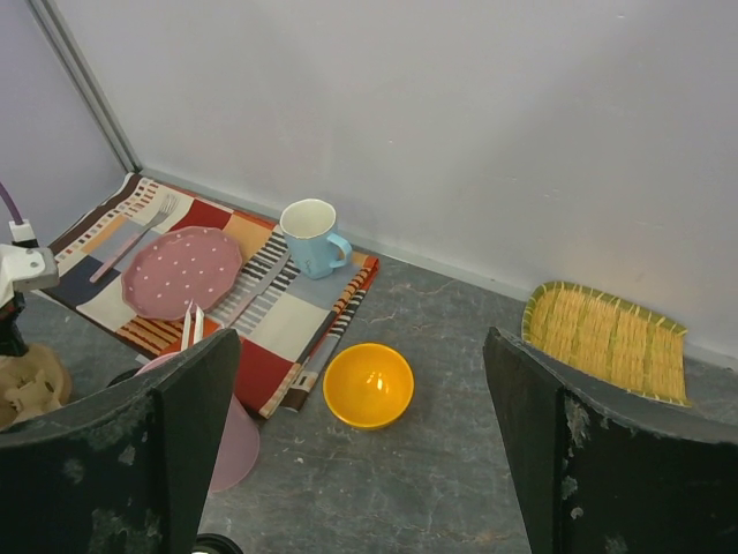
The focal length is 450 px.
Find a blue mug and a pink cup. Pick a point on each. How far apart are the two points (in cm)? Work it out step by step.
Blue mug: pixel (308, 219), depth ≈ 68.5 cm
Pink cup: pixel (239, 441), depth ≈ 51.0 cm
Gap in the image plane ≈ 27.9 cm
Depth gap = 68.5 - 51.0 = 17.5 cm
Distance = sqrt(gap in the image plane^2 + depth gap^2) = sqrt(27.9^2 + 17.5^2) = 32.9 cm
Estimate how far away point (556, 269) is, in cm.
66.3
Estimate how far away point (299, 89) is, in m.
0.638
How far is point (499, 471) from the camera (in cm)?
53.8
